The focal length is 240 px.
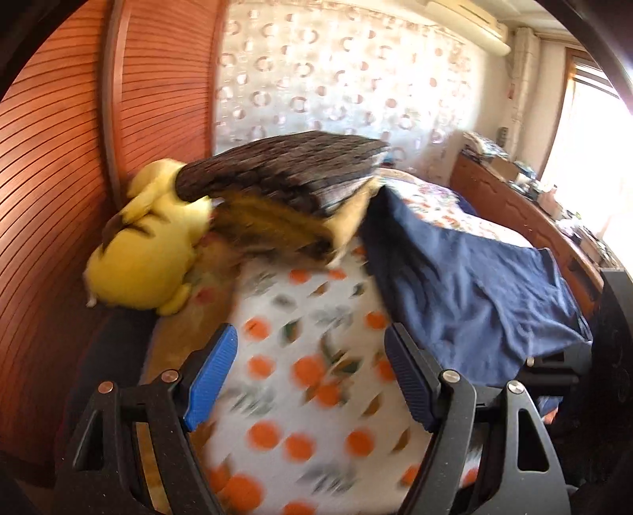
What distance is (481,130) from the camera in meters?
1.637

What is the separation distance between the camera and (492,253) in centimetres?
33.4

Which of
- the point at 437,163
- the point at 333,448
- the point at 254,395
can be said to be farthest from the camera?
the point at 437,163

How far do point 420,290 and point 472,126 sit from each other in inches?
93.81

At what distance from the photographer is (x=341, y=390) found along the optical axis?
161 mm

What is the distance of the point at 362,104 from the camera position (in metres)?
1.633

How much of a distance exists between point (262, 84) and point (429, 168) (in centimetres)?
162.7

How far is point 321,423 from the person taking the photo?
140 mm

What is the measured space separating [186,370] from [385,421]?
142 millimetres

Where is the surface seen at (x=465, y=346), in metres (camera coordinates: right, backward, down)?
(0.147, -0.191, 0.075)

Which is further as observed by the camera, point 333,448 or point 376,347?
point 376,347

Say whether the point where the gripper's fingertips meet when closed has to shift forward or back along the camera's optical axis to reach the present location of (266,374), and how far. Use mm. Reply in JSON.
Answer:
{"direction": "forward", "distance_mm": 31}

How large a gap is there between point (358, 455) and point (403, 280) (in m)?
0.174

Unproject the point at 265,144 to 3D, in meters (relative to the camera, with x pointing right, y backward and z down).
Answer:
(-0.055, -0.268, -0.148)

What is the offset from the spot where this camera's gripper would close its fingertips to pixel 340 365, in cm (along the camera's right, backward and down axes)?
(2.3, -4.6, 4.1)

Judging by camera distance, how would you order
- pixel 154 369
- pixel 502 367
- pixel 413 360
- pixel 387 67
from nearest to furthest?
pixel 413 360, pixel 502 367, pixel 154 369, pixel 387 67

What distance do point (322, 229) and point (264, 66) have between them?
6.457ft

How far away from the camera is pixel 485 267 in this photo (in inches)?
11.82

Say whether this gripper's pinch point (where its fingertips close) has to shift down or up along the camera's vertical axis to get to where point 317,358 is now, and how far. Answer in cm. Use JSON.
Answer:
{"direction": "down", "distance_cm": 3.5}

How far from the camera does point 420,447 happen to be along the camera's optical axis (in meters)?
0.129

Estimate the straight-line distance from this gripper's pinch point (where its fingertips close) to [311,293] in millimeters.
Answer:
97

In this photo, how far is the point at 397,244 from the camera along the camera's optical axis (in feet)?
0.920

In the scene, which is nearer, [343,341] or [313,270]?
[343,341]

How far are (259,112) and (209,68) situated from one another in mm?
1004

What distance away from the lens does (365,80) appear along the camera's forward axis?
148.4 centimetres

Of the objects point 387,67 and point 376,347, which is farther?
point 387,67

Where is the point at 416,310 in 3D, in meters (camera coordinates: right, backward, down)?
(0.101, -0.217, 0.041)
